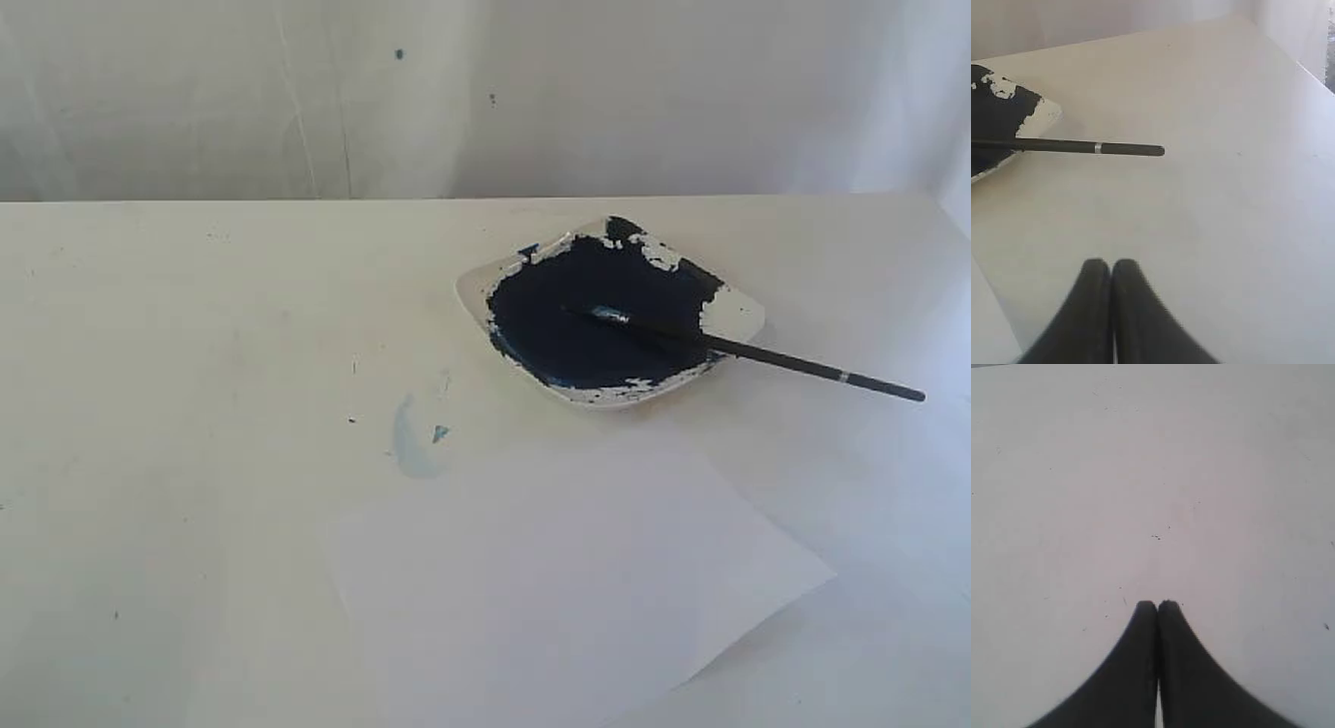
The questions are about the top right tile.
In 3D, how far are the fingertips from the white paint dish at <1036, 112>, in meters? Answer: Approx. 0.429 meters.
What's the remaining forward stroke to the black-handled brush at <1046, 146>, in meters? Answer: Approx. 0.312 meters.
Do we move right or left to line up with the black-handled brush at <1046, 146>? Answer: Left.
